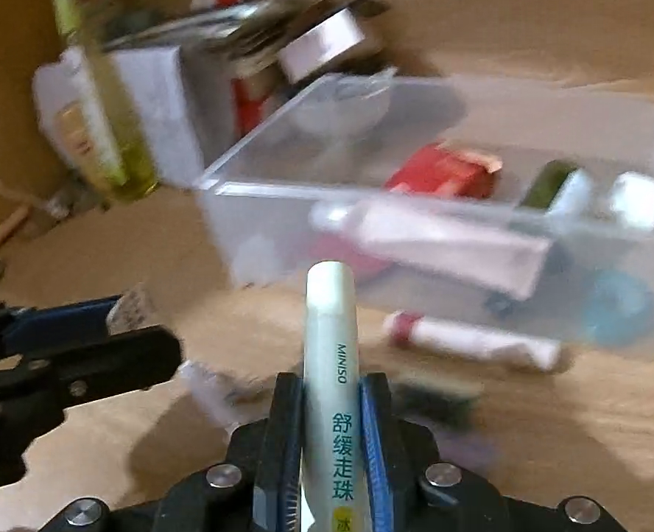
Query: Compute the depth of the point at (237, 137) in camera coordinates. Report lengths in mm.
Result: roughly 398 mm
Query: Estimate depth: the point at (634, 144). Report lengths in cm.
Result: roughly 25.6 cm
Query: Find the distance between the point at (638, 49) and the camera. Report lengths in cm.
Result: roughly 30.0 cm
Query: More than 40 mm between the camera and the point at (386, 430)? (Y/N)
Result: Y
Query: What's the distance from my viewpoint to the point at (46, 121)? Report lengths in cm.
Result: roughly 41.4 cm
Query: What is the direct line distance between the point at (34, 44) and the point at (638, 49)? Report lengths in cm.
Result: roughly 61.5 cm
